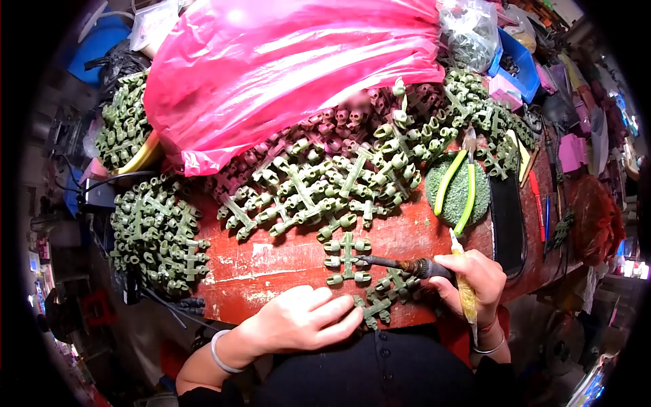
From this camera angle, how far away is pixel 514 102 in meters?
0.25

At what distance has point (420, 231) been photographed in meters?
0.26

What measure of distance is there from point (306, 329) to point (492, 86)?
51.3 centimetres

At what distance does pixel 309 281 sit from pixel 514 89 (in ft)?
1.71

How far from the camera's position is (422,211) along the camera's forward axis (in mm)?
264

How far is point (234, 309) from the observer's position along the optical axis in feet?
0.84

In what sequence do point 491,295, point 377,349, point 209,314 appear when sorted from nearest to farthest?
point 491,295, point 377,349, point 209,314

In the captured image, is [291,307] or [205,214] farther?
[205,214]

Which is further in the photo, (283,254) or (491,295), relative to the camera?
(283,254)

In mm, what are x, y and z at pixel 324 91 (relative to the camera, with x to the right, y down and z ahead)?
(-13, -141, 212)

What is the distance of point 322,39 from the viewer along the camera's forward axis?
159 mm

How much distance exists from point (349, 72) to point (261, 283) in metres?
0.28

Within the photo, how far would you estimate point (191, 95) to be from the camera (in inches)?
6.32

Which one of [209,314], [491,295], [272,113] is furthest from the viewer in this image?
[209,314]

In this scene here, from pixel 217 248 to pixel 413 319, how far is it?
29.6 centimetres

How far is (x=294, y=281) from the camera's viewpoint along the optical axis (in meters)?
0.26

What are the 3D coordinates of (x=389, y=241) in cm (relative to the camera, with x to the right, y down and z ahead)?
(6.9, 3.6, 26.1)

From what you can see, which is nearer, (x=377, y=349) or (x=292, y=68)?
(x=292, y=68)

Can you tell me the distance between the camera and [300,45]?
159mm

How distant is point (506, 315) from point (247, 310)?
758 mm

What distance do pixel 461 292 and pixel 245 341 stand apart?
0.891 ft

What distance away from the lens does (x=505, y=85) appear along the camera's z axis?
0.24 meters

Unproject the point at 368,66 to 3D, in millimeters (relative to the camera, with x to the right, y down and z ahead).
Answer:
(38, -167, 192)
